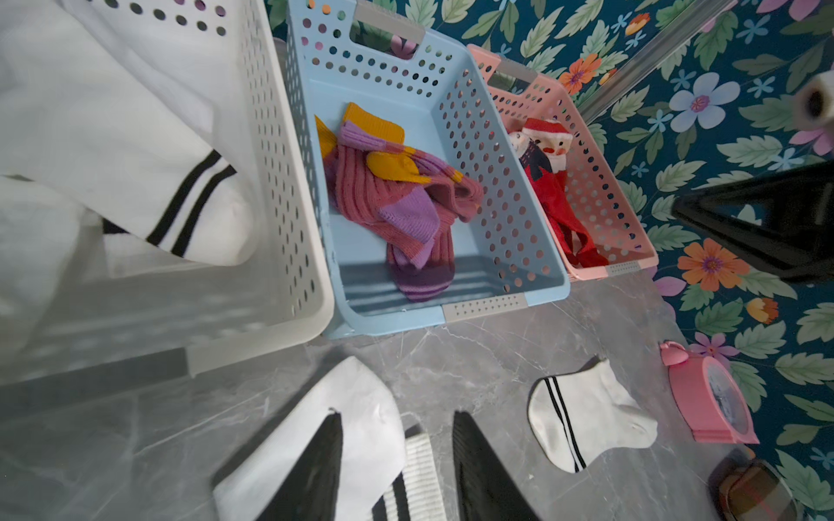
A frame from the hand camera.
Is the claw right of the blue basket located at x=427, y=93? True or false?
Answer:
False
Which direction, right or left, takes the gripper farther from the white basket located at x=117, y=319?
Answer:
right
Is the white sock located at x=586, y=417 to the left of the parallel jaws? True or false?
Answer:
False
For reaching the blue basket located at x=427, y=93, does the white basket located at x=117, y=319 go up or down in the picture?
Answer:
up
Does the white basket located at x=117, y=319 have to move farther from or closer to the camera to get to the blue basket located at x=427, y=93?
Answer:
farther
to bring the white basket located at x=117, y=319 to the white sock, closer to camera or farther from camera?
Answer:
farther
is the blue basket located at x=427, y=93 down or up from the white sock in the photo? one word answer
Answer:
up
